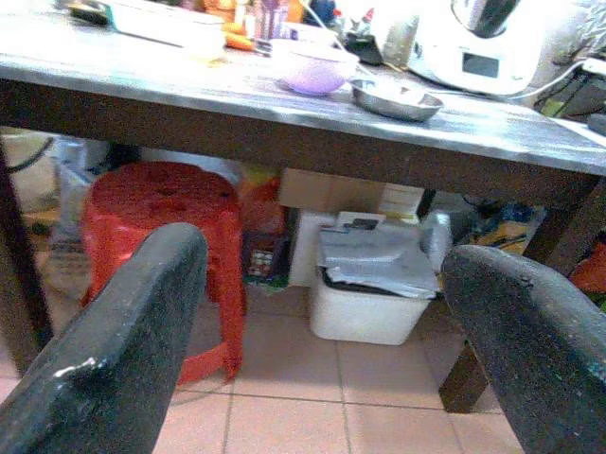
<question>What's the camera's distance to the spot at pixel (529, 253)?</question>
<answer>Maybe 77.1 centimetres.</answer>
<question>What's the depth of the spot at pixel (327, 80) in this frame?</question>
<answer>Maybe 58.2 centimetres.</answer>
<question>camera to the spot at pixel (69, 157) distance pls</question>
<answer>The spot at pixel (69, 157) sits about 104.9 centimetres away.</answer>
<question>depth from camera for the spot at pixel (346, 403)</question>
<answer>It's roughly 98.0 centimetres from the lens.</answer>
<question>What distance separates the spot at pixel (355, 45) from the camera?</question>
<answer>102.5 centimetres.</answer>
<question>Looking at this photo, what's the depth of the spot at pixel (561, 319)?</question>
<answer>It's about 6.7 centimetres away.</answer>
